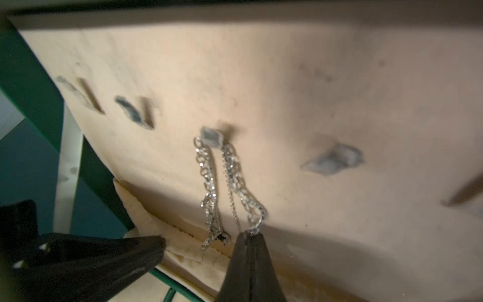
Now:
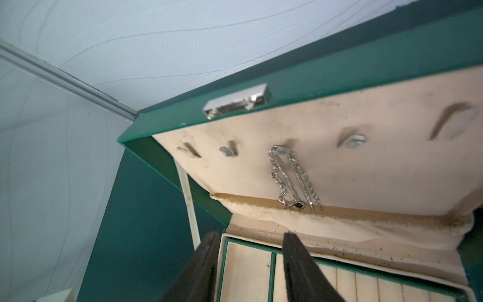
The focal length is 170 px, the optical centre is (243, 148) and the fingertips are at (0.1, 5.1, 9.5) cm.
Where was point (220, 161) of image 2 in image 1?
[131, 130]
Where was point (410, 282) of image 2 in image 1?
out of view
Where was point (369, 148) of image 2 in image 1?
[355, 180]
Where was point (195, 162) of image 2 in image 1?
[98, 121]
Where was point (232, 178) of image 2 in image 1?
[146, 165]
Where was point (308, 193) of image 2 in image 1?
[239, 223]
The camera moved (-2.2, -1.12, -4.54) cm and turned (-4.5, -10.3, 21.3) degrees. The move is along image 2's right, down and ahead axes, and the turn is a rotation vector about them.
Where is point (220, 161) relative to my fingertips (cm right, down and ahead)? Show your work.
In image 1: (131, 130)
Lens distortion: small
With the camera's turn undone = (131, 130) rotated by (4.5, 10.3, -21.3) degrees = (169, 152)
Shift in x = 169 − 220 = -51 px
Pixels from centre = 169 − 243 = -74 px
Depth = (focal length × move right − pixels from centre × move ahead) ÷ shift = (170 × (-2.2) − (-74) × (-4.54)) ÷ (-51) = (-374 − 335.96) ÷ (-51) = -709.96 ÷ (-51) = 13.9 cm
Right of the camera = (x − centre x) × depth ÷ focal length = (220 − 243) × 13.9 ÷ 170 = -1.9 cm
Down from the camera = (y − centre y) × depth ÷ focal length = (161 − 148) × 13.9 ÷ 170 = 1.1 cm
Offset = (right, down, depth) − fingertips = (-1.9, 1.1, 13.9) − (0.1, 5.1, 9.5) = (-2.0, -4.0, 4.4) cm
Would closing now pinch that exact spot? no
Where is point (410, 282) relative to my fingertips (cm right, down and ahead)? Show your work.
In image 1: out of view, so can't triangulate
Depth ≈ 14.3 cm
Right of the camera ≈ 14.1 cm
Down from the camera ≈ 10.6 cm
Offset = (right, down, depth) − fingertips = (14.1, 10.6, 14.3) − (0.1, 5.1, 9.5) = (14.0, 5.5, 4.8) cm
Would closing now pinch that exact spot? no
